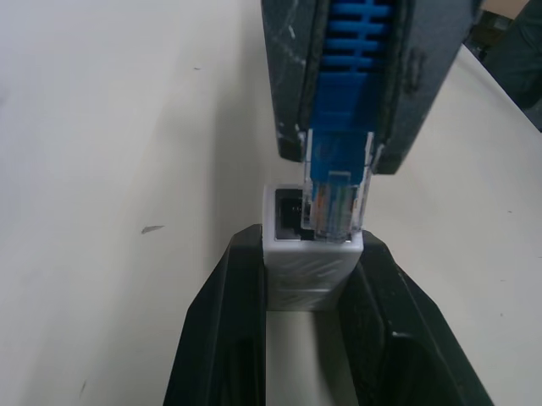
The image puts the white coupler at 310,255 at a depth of 6.8 cm.
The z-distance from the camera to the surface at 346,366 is 8.2 cm.
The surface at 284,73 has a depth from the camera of 5.5 cm.
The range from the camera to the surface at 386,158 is 5.9 cm.
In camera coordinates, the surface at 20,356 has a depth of 8.1 cm.
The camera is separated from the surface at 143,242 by 10.4 cm.
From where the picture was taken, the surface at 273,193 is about 7.7 cm away.
